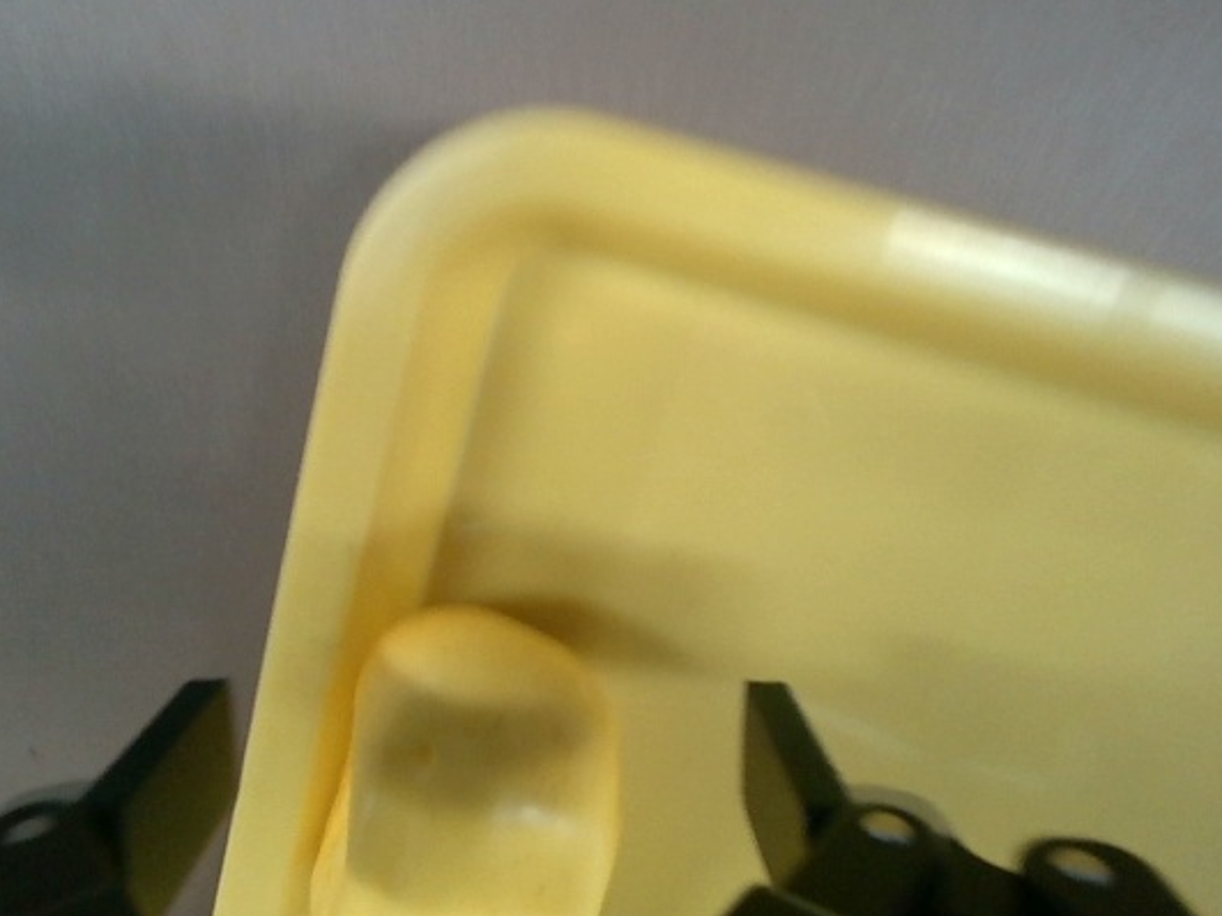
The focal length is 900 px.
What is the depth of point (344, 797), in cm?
19.8
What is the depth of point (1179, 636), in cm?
18.8
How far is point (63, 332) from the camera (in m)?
0.208
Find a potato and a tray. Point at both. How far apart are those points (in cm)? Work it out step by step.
Potato: pixel (493, 744), depth ~ 18.0 cm
Tray: pixel (836, 443), depth ~ 18.9 cm
Difference in the image plane ~ 9.4 cm
Depth difference = 18.9 - 18.0 = 0.9 cm
Distance = sqrt(difference in the image plane**2 + depth difference**2) = sqrt(9.4**2 + 0.9**2) = 9.4 cm
